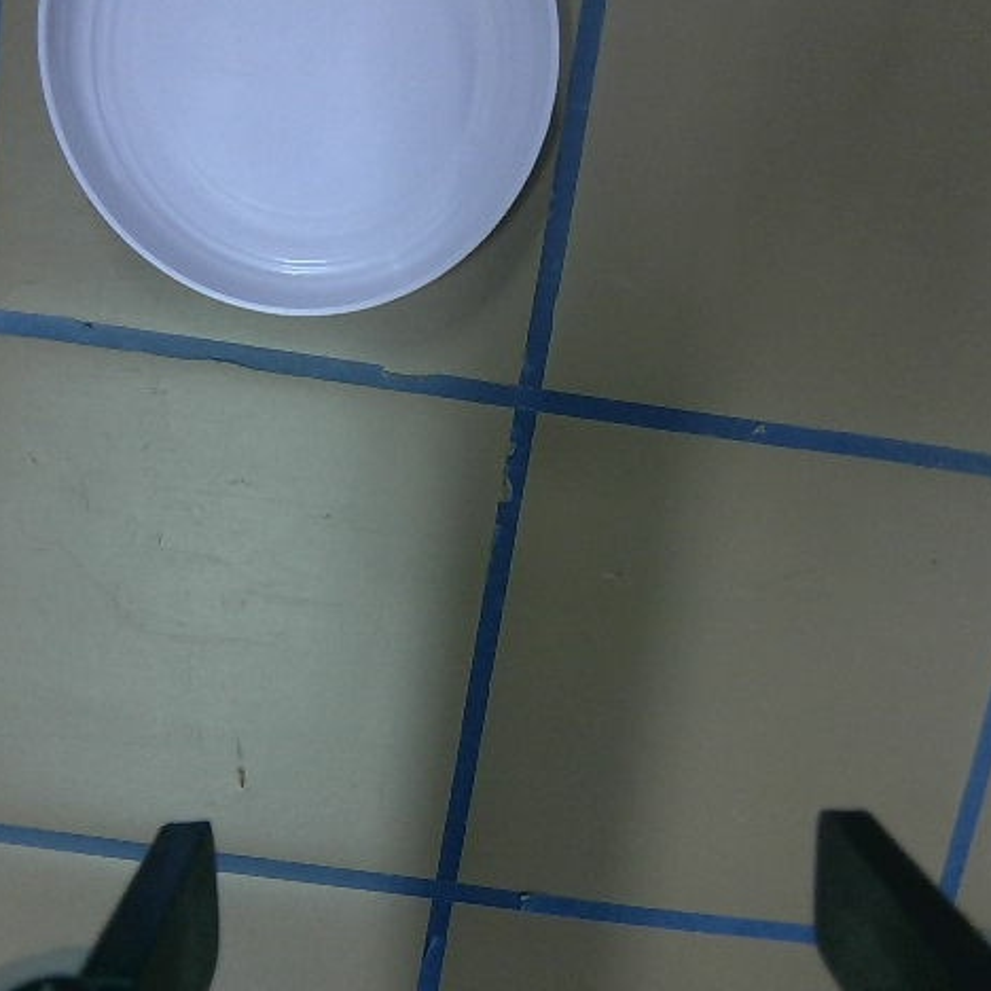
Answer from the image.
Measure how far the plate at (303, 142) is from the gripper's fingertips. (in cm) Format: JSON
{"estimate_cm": 32.0}
